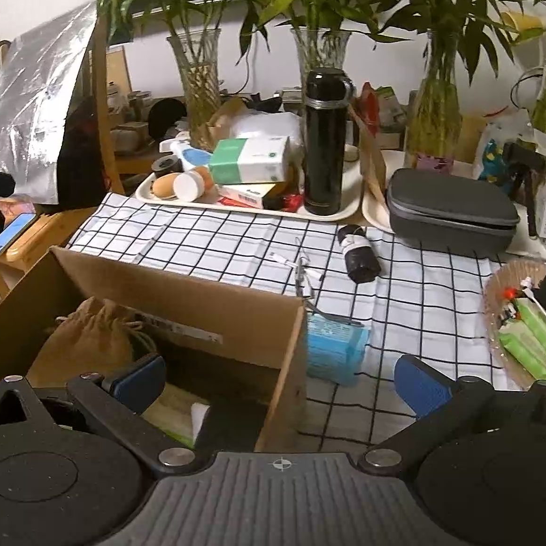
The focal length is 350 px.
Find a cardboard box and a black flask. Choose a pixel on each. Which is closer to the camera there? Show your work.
Cardboard box: pixel (248, 336), depth: about 27.3 cm
Black flask: pixel (329, 91), depth: about 44.1 cm
Depths: 27.3 < 44.1
Answer: cardboard box
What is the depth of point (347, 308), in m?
0.44
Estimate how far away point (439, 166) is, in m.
0.60
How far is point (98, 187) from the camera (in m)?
0.81
